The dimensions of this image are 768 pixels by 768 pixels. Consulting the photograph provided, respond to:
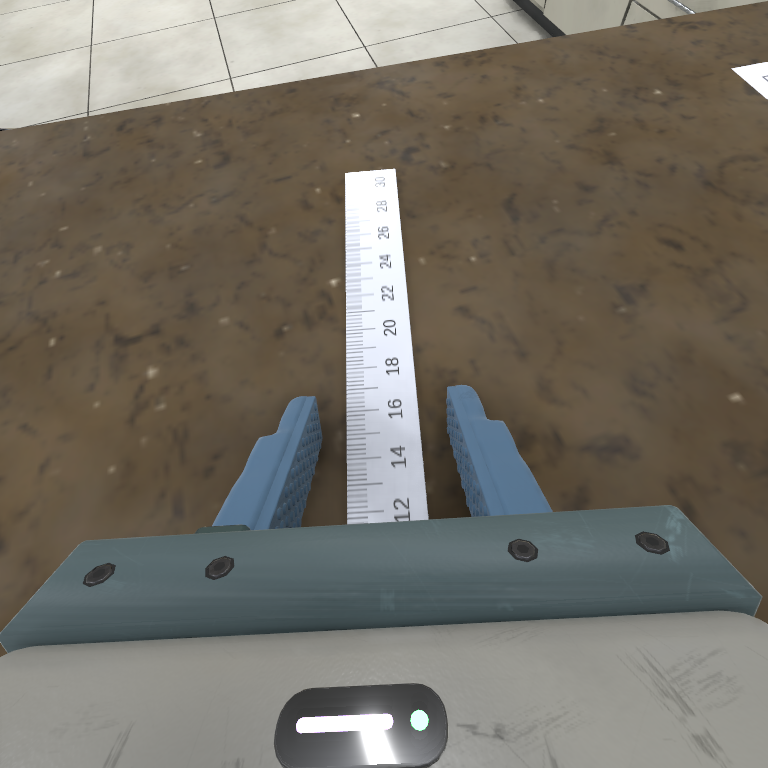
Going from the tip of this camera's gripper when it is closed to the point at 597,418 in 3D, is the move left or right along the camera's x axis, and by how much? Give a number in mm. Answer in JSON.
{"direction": "right", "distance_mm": 87}

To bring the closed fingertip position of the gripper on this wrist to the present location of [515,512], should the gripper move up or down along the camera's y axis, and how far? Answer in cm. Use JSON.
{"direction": "down", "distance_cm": 1.7}

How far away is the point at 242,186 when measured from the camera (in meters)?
0.246

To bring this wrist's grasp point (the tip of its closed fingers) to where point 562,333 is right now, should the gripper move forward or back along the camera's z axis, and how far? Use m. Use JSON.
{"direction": "forward", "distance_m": 0.021}

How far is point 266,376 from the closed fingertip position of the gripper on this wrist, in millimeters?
58

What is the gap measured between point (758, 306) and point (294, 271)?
0.218 meters

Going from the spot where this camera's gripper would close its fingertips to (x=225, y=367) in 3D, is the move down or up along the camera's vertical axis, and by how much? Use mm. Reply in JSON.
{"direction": "up", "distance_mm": 19}

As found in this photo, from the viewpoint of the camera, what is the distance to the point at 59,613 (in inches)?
2.48

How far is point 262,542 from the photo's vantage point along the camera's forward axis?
0.240 ft

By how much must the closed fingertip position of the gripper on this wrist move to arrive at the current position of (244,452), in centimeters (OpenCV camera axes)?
(-5.7, 1.7, 0.4)

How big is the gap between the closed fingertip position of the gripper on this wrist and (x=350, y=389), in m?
0.021

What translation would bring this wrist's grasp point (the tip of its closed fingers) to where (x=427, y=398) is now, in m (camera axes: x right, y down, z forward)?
(0.019, -0.005, 0.010)

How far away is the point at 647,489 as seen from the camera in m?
0.151

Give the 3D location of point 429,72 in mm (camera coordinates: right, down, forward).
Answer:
(32, -221, 291)

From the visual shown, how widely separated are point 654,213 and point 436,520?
0.735 feet

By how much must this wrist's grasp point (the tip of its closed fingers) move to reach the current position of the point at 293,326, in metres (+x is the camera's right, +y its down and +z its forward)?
(-0.043, -0.039, 0.032)

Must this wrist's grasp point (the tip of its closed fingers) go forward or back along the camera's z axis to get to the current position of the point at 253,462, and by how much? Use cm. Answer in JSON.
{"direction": "back", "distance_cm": 4.4}

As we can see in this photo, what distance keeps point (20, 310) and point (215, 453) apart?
14.2 centimetres

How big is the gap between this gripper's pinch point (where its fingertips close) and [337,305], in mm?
66

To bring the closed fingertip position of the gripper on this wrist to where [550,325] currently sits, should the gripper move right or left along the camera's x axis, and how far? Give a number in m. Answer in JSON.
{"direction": "right", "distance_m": 0.076}
